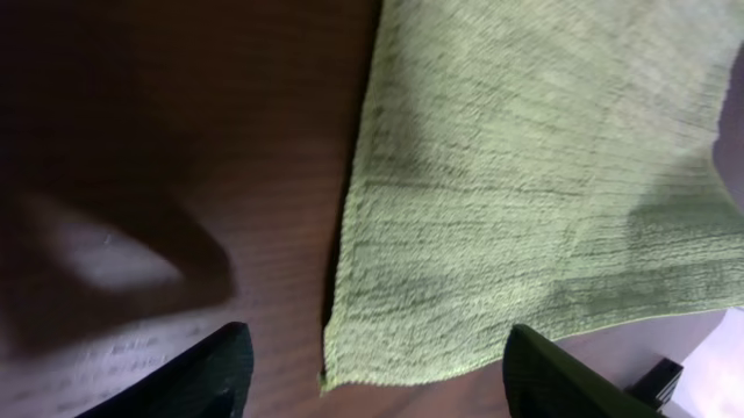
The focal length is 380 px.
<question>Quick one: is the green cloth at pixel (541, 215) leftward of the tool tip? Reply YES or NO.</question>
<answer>NO</answer>
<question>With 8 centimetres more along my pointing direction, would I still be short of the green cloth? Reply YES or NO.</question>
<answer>YES</answer>
